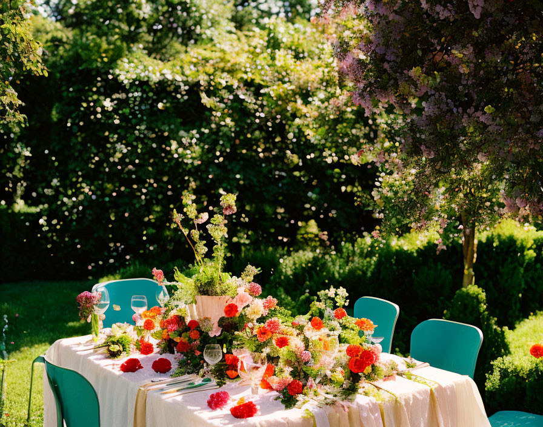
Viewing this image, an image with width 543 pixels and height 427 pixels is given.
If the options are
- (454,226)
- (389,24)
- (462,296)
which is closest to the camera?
(389,24)

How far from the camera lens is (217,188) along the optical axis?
742 cm

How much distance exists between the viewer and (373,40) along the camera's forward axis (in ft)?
10.6

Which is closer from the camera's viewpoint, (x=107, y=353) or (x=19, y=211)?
(x=107, y=353)

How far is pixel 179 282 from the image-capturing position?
316 cm

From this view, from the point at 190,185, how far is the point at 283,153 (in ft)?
4.30

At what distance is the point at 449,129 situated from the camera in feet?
9.95

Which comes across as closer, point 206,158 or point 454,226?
point 454,226

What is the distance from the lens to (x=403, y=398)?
8.50ft

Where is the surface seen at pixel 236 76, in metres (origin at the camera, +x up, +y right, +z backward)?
(1.81, -0.47, -7.42)

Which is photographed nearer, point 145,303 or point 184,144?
point 145,303

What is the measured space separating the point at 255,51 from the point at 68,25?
29.1 ft

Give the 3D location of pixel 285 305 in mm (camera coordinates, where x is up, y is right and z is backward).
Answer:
(-879, 130, -5355)

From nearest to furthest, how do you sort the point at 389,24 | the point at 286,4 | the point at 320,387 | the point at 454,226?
the point at 320,387, the point at 389,24, the point at 454,226, the point at 286,4

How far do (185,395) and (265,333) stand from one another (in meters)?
0.47

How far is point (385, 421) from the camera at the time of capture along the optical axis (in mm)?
2516

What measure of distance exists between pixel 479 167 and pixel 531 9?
130cm

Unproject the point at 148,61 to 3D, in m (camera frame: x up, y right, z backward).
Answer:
(2.04, -1.66, -7.56)

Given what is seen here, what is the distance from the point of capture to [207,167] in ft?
24.3

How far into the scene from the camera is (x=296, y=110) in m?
7.09

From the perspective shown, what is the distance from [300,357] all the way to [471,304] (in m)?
2.64

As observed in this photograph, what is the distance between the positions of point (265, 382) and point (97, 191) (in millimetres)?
5708

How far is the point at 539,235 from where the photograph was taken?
22.2ft
